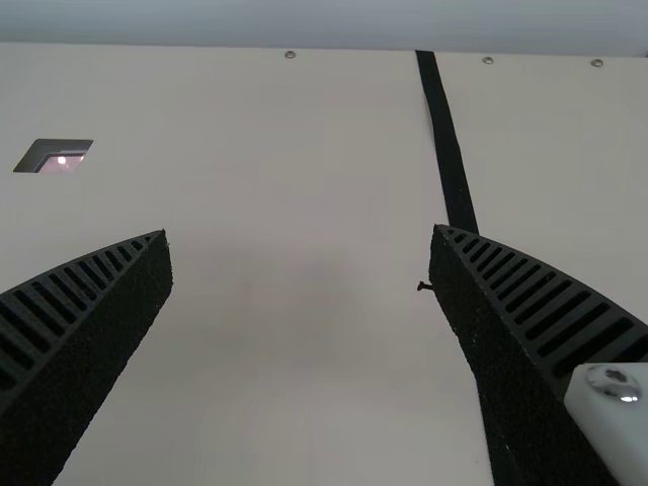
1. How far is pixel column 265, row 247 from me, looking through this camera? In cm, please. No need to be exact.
33 cm
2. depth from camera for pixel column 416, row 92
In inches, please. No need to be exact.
18 in
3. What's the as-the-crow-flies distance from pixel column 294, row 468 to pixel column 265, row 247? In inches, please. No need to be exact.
6 in
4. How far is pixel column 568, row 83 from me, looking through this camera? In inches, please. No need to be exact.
19 in
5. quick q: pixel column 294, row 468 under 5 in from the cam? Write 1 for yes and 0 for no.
0
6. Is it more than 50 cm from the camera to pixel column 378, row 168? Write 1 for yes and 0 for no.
0
